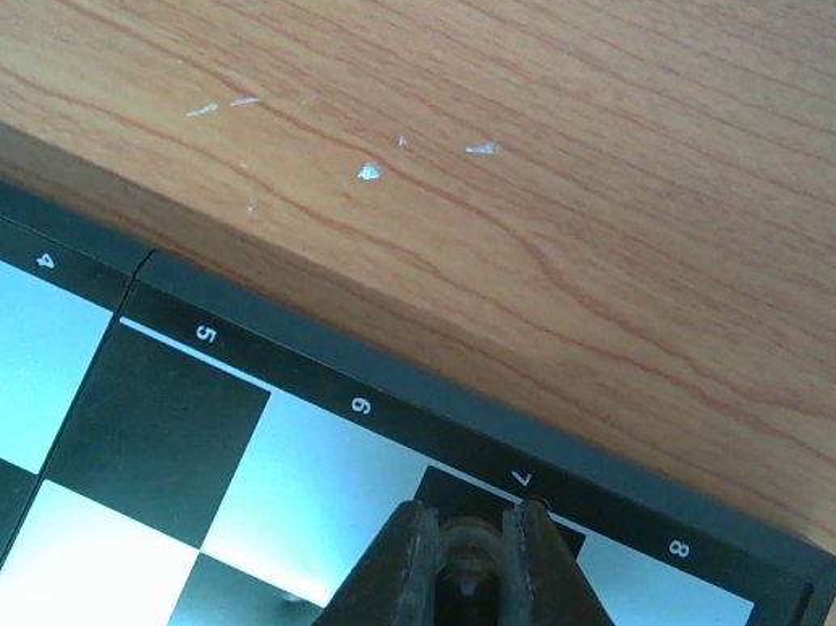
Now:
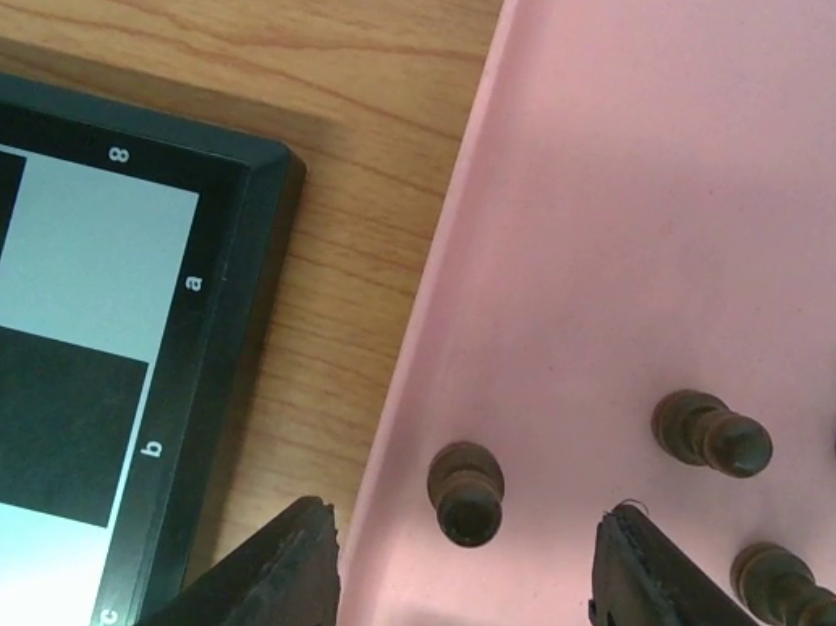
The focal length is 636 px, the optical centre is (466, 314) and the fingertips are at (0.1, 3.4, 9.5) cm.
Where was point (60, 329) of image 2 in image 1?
out of view
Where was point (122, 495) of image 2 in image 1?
out of view
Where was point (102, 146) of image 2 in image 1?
[664, 537]
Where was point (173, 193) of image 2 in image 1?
[728, 598]
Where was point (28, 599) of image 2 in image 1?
out of view
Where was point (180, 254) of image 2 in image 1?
out of view
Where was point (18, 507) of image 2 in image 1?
out of view
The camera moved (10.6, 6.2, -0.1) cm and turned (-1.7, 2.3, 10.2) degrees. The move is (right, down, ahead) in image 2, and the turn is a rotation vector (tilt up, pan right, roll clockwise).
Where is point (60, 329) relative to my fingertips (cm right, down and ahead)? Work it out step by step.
Match in image 1: out of view, so can't triangulate
Estimated depth ≈ 11.7 cm
Right of the camera = (x - centre x) · depth / focal length = (60 - 466) · 11.7 / 636 = -7.5 cm
Down from the camera = (y - centre y) · depth / focal length = (329 - 314) · 11.7 / 636 = 0.3 cm
Offset = (right, down, depth) - fingertips = (-7.5, 0.3, 11.7) - (0.1, 3.4, 9.5) = (-7.6, -3.1, 2.2) cm
Would closing now pinch that exact spot? no
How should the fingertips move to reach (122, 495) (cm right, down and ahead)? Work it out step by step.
Match in image 1: out of view, so can't triangulate
Estimated depth ≈ 11.7 cm
Right of the camera = (x - centre x) · depth / focal length = (122 - 466) · 11.7 / 636 = -6.3 cm
Down from the camera = (y - centre y) · depth / focal length = (495 - 314) · 11.7 / 636 = 3.3 cm
Offset = (right, down, depth) - fingertips = (-6.3, 3.3, 11.7) - (0.1, 3.4, 9.5) = (-6.4, -0.1, 2.2) cm
Would closing now pinch that exact spot? no
